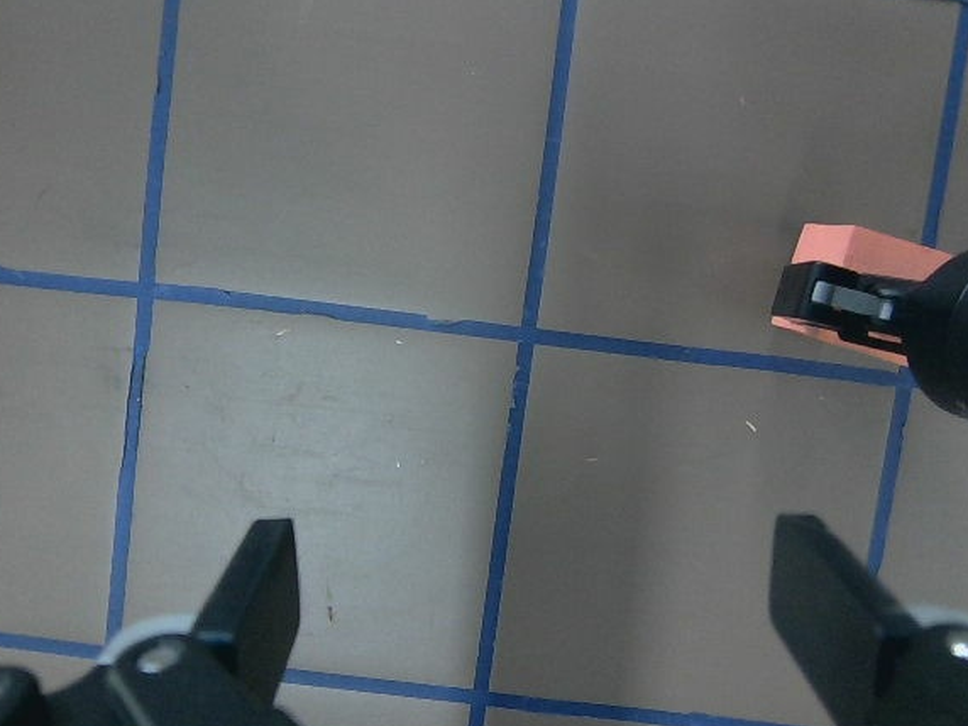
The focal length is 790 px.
For alignment with the orange block, what lateral step should the arm take? Round it. Answer: 7 inches to the right
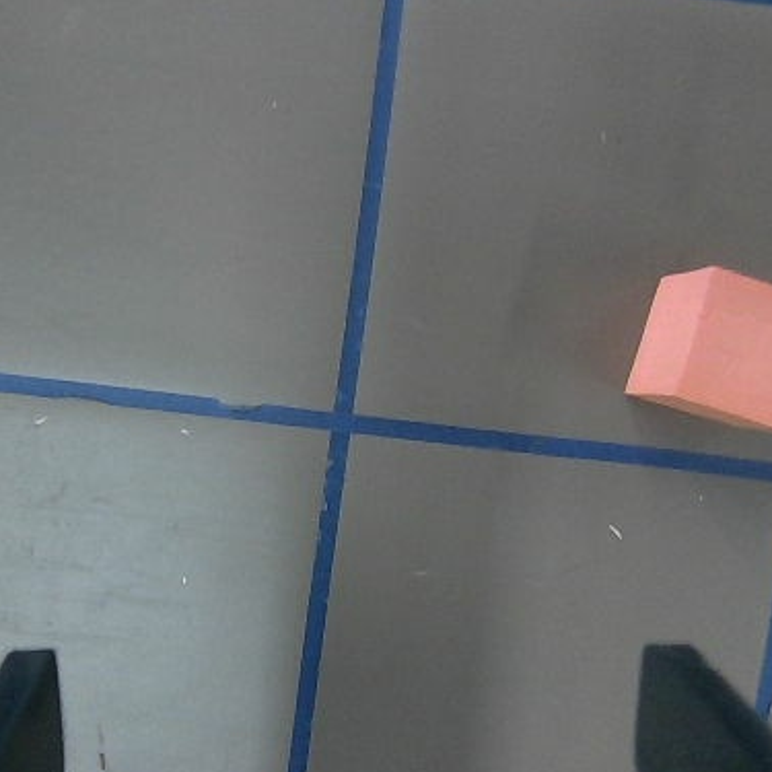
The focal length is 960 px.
For alignment with the orange block, what lateral step should the arm take? Round it. Answer: 7 inches to the right
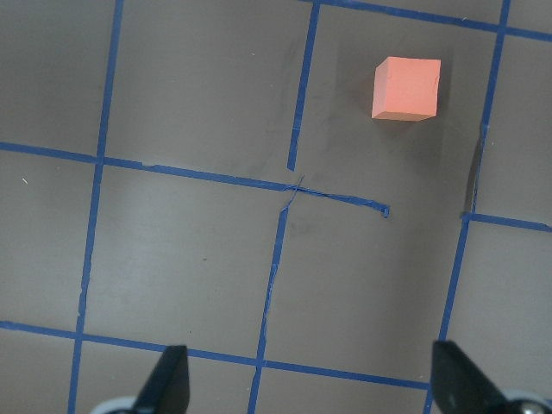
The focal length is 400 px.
For alignment with the orange block, what lateral step should the arm take? Round it. Answer: 5 inches to the right
